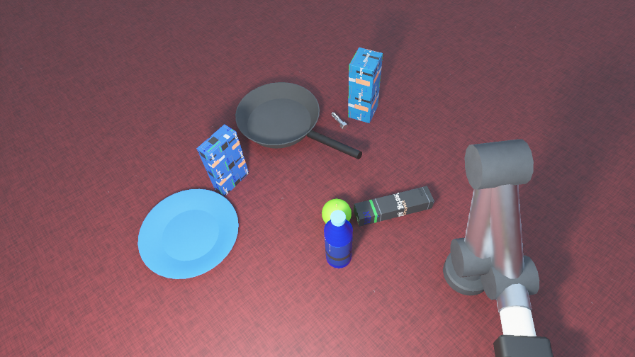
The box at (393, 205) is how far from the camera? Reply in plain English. Along the camera's viewing axis, the box at (393, 205) is 1070 mm out.
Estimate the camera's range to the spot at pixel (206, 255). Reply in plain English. The picture puts the spot at pixel (206, 255) at a depth of 1055 mm.
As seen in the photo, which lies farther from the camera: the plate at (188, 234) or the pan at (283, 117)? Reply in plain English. As for the plate at (188, 234) and the pan at (283, 117), the farther away is the pan.
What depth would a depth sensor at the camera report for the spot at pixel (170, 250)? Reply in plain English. The camera is separated from the spot at pixel (170, 250) by 1069 mm.
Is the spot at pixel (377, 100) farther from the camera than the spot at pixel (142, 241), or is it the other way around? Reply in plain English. Given the spot at pixel (377, 100) and the spot at pixel (142, 241), the farther one from the lens is the spot at pixel (377, 100).
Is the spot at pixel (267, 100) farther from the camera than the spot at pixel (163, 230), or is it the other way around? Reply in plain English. Comparing the spot at pixel (267, 100) with the spot at pixel (163, 230), the object at greater depth is the spot at pixel (267, 100).
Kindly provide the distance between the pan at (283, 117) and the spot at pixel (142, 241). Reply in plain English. The pan at (283, 117) and the spot at pixel (142, 241) are 515 mm apart.
